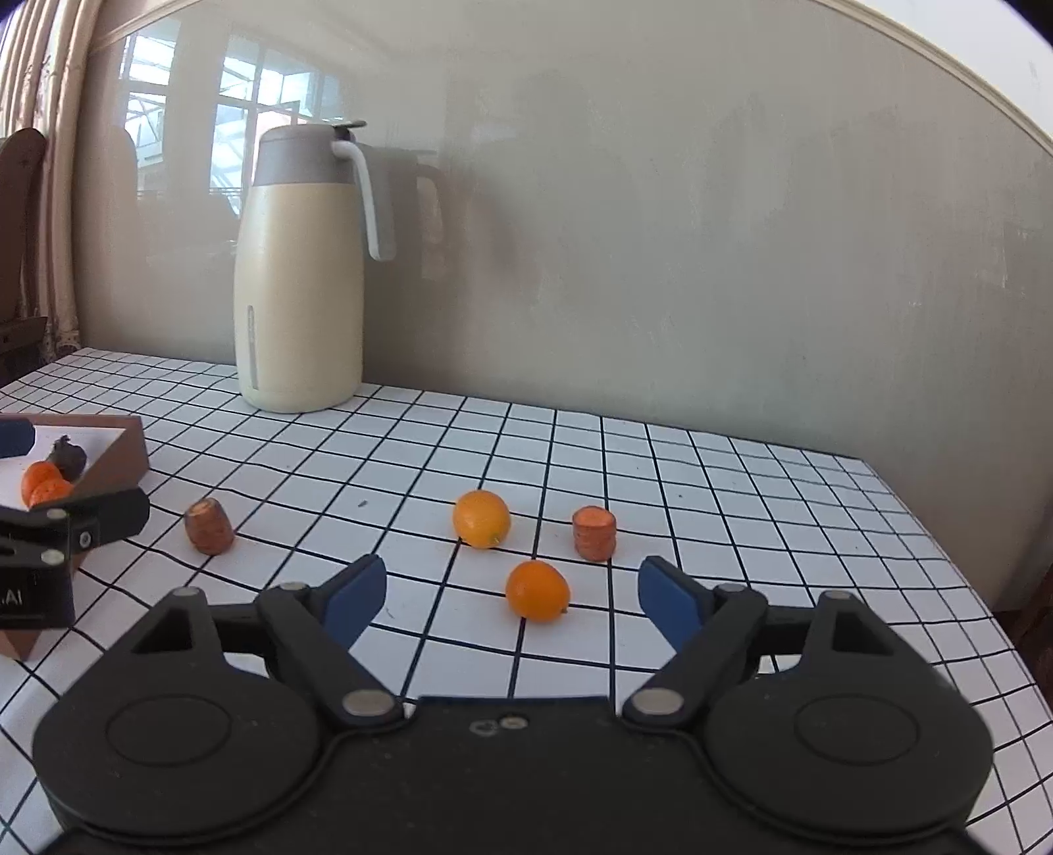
The z-distance from the camera to the table @ (723, 474) is 41 cm.
The z-distance from the camera to the box @ (124, 446) is 27 cm.
The z-distance from the camera to the orange carrot chunk @ (594, 531) is 29 cm.
A gripper closing on the orange carrot chunk @ (594, 531) needs an opening of about 3 cm.
